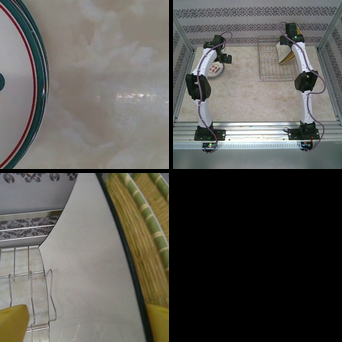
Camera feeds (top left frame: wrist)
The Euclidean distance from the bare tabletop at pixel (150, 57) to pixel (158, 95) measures 3.4 cm.
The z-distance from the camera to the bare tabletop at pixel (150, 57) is 24.5 cm.
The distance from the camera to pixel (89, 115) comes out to 24.6 cm.
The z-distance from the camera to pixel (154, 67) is 24.6 cm.
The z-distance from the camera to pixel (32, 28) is 20.3 cm.
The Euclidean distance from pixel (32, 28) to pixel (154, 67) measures 11.2 cm.
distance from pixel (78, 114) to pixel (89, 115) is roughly 1.0 cm
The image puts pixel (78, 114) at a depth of 24.5 cm.
